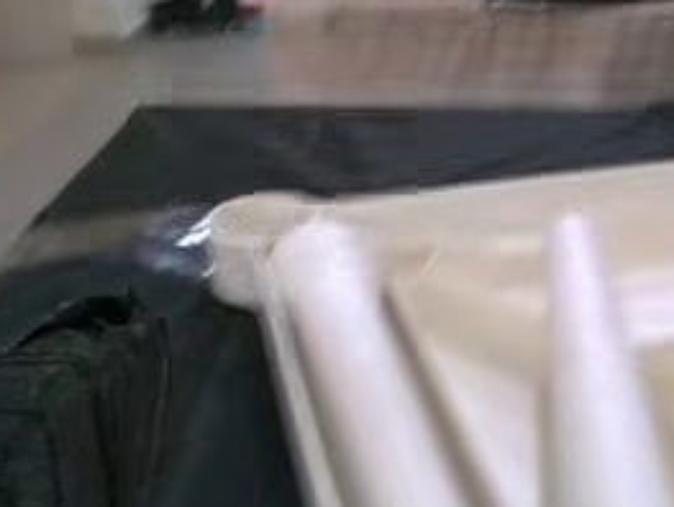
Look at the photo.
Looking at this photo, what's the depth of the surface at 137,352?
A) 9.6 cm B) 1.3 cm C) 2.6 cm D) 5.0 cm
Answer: A)
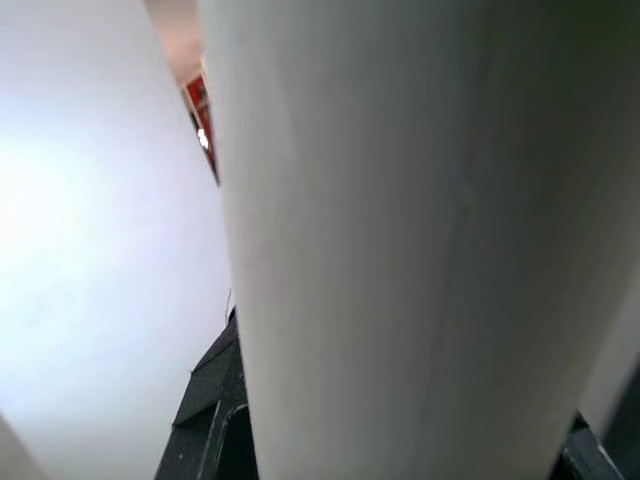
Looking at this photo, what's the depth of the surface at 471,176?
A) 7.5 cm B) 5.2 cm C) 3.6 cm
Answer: B)
